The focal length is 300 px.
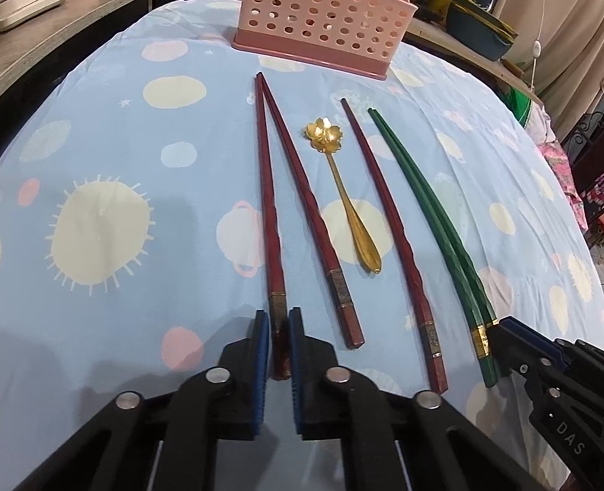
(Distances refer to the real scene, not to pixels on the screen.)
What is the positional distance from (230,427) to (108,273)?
0.098 m

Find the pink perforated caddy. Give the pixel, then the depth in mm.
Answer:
[320, 1], 220 mm

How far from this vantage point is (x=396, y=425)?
0.218ft

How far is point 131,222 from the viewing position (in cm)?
13.5

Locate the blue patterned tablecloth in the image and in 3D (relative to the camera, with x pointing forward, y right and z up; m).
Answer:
[109, 146], at (0.156, -0.125, 0.066)

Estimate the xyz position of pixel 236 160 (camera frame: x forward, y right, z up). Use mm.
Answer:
(176, -40, 53)

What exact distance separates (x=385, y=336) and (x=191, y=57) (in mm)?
285

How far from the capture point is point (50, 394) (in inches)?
3.23

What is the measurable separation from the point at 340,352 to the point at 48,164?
0.699ft

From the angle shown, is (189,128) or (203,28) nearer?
(189,128)

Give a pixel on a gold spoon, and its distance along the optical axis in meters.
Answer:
[343, 191], 0.184 meters

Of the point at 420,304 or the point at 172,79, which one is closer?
the point at 420,304

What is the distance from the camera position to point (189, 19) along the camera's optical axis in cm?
29.0

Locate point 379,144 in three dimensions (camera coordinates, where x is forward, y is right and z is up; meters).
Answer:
(0.222, 0.063, 0.081)

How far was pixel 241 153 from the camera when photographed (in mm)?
180

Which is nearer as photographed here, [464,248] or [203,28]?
[464,248]

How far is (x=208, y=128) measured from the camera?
18.5 centimetres

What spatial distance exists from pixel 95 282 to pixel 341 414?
12.1 cm

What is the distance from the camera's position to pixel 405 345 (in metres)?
0.140

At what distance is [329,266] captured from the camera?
14.9 cm
